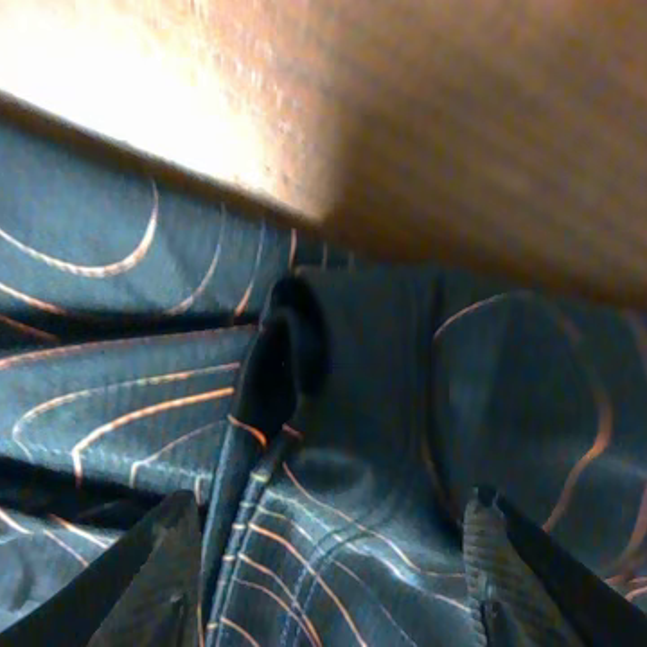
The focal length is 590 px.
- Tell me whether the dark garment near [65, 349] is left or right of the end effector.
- left
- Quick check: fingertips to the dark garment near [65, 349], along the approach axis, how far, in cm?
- 2.5 cm
